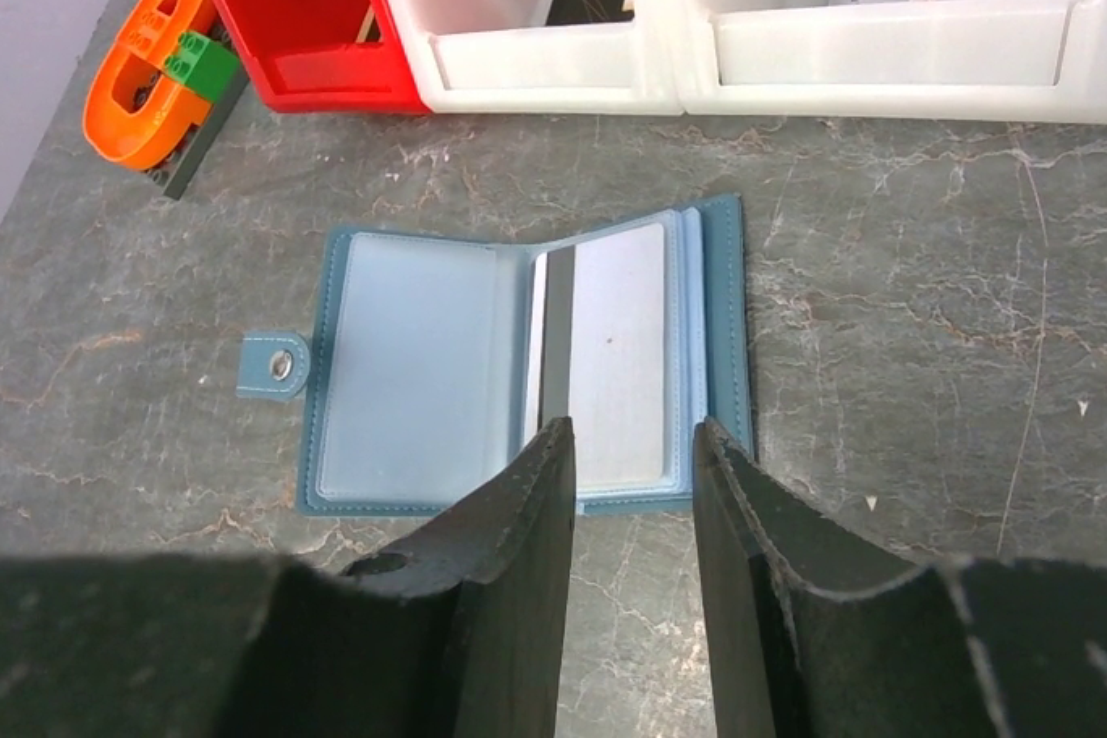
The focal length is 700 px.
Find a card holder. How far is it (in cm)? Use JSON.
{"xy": [450, 353], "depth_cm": 24.6}
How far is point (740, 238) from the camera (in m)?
0.23
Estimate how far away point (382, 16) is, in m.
0.27
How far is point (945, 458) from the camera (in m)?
0.18
